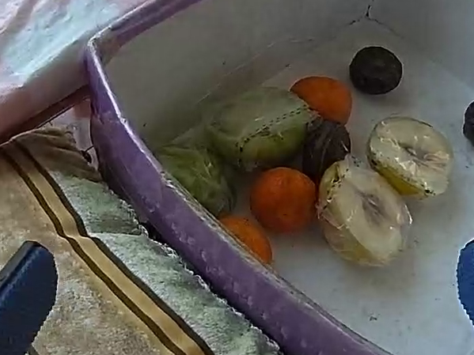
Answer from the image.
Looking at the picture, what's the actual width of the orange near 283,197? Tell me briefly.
The width across the orange near 283,197 works out to 3.7cm.

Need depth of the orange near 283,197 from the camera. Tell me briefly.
In camera coordinates, the orange near 283,197 has a depth of 26.7cm.

